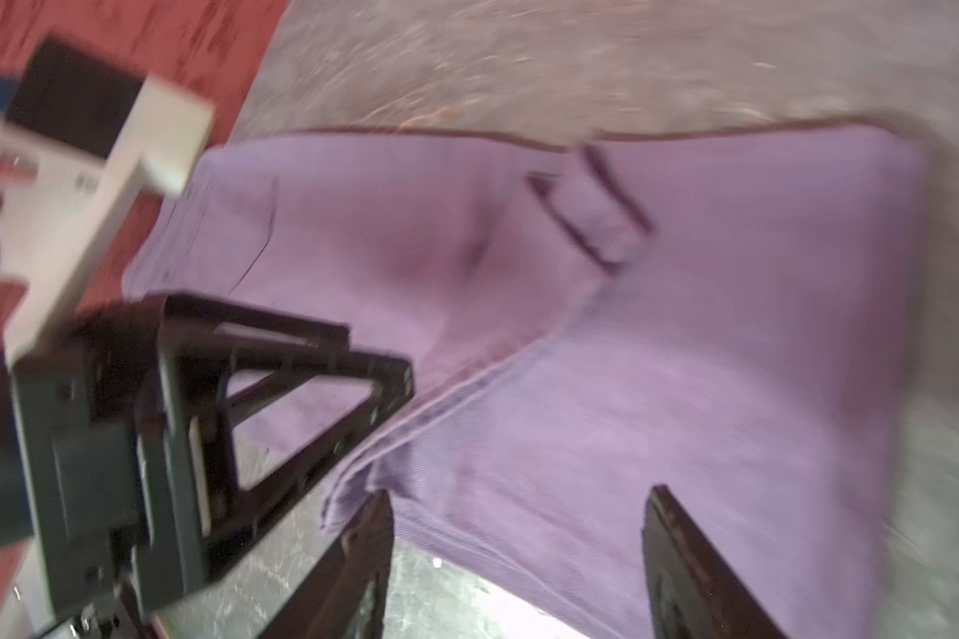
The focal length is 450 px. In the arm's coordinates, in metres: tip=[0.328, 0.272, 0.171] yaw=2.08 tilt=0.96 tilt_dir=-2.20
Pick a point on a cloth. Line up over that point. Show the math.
Cloth: pixel (642, 307)
Spot straight below the gripper: (678, 488)
Gap right in the image ≈ -0.009 m
Gap up in the image ≈ 0.085 m
Image right, in the arm's axes = (cos(yaw), sin(yaw)) = (cos(2.08), sin(2.08)) = (-0.487, 0.873)
Image up, in the arm's axes = (-sin(yaw), cos(yaw)) = (-0.873, -0.487)
Move = gap right * image right + gap up * image up = -0.009 * (-0.487, 0.873) + 0.085 * (-0.873, -0.487) = (-0.070, -0.049) m
Target = tip + move = (0.328, 0.272) + (-0.070, -0.049) = (0.258, 0.223) m
Length of the move = sqrt((-0.070)^2 + (-0.049)^2) = 0.085 m
Already lined up (within 0.02 m)? 0.085 >= 0.02, so no
